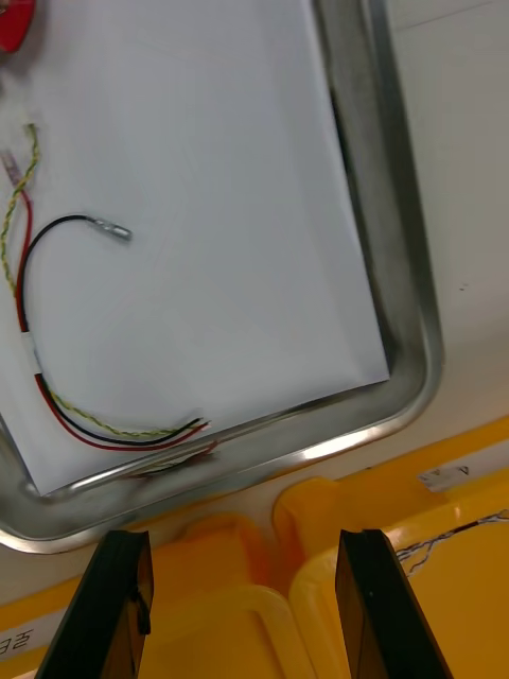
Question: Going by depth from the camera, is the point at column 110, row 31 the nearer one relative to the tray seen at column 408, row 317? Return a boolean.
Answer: True

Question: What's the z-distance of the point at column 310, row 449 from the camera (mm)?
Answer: 228

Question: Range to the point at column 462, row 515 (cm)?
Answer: 20.5

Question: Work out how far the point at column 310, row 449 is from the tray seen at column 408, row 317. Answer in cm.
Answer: 8.9

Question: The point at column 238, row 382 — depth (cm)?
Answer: 23.9

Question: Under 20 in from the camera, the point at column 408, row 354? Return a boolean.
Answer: True

